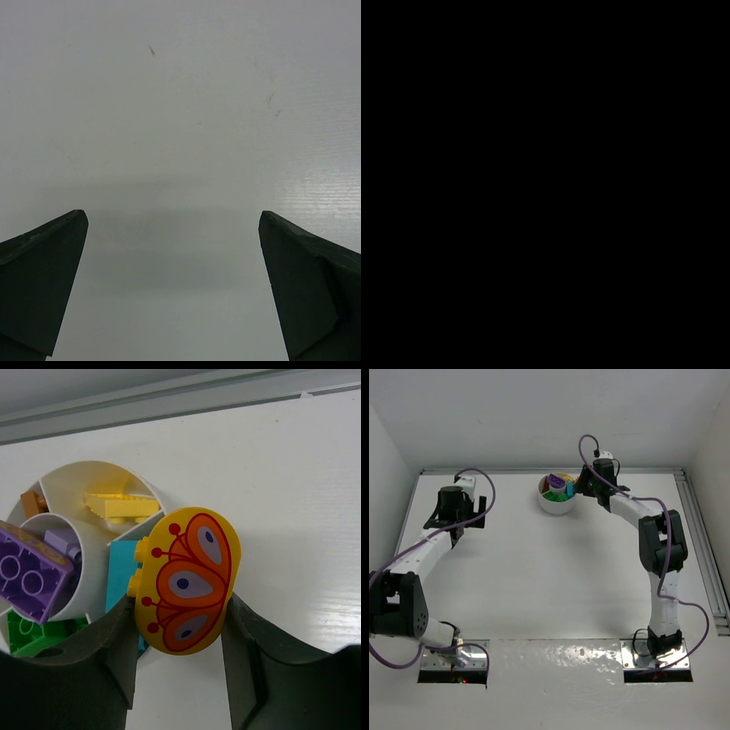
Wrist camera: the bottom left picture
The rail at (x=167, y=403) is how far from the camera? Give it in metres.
It's roughly 0.317 metres from the lens.
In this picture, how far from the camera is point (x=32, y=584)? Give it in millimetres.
Its depth is about 159 millimetres.
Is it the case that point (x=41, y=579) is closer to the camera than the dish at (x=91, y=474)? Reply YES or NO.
YES
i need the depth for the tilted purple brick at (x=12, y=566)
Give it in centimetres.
It's roughly 16.3 centimetres from the lens.
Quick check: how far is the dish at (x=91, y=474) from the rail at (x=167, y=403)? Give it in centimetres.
15.7 centimetres
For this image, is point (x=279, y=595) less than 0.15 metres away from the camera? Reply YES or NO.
NO
